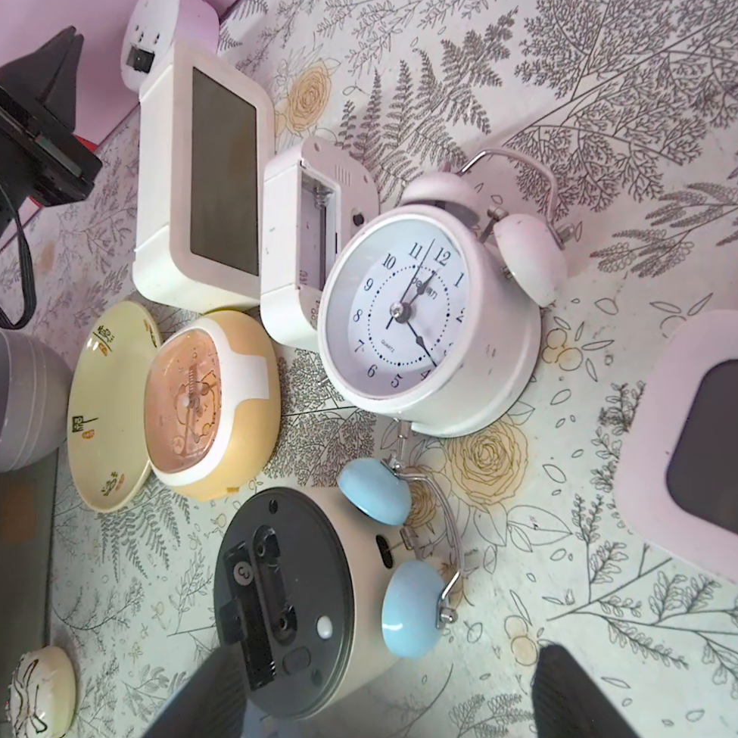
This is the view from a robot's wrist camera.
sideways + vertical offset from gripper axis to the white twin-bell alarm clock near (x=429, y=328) Right 0.014m, up 0.023m
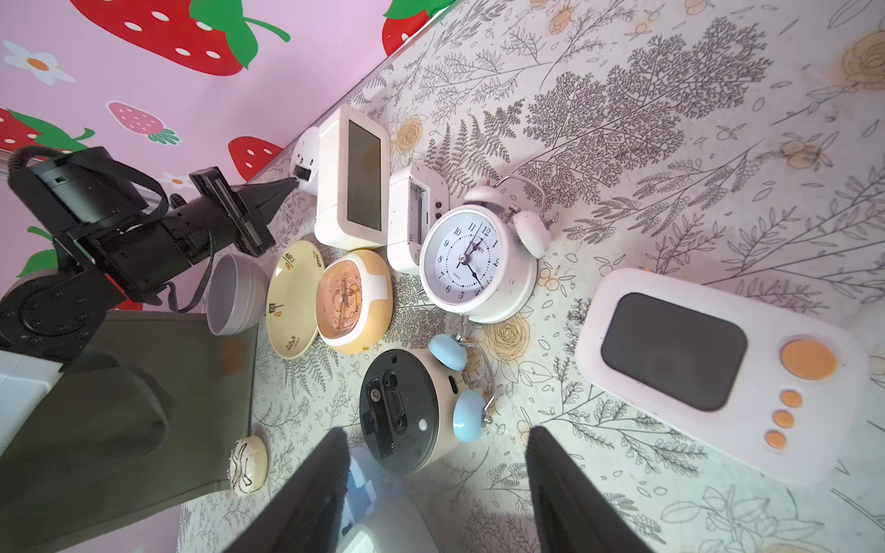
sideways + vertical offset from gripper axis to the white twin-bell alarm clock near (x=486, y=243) Right 0.034m, up 0.005m
